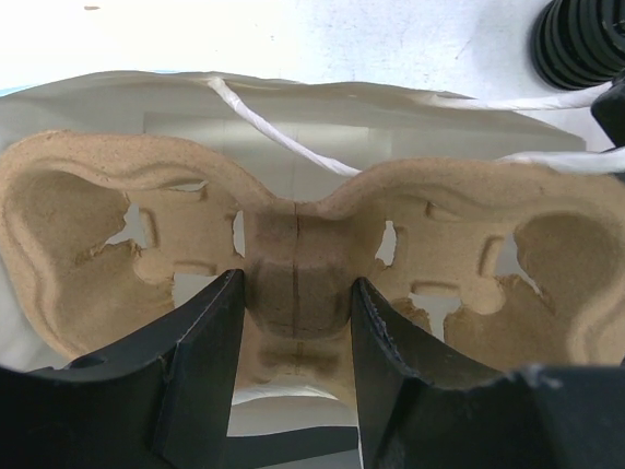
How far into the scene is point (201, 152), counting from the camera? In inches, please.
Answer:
The camera is 5 in from point (201, 152).
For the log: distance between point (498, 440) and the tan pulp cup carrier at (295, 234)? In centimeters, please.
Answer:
approx 10 cm
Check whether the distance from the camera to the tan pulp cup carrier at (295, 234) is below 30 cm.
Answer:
Yes
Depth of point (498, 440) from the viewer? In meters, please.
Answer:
The camera is 0.03 m from point (498, 440).
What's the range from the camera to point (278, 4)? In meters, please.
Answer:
0.36 m.
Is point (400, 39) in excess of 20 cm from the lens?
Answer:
Yes
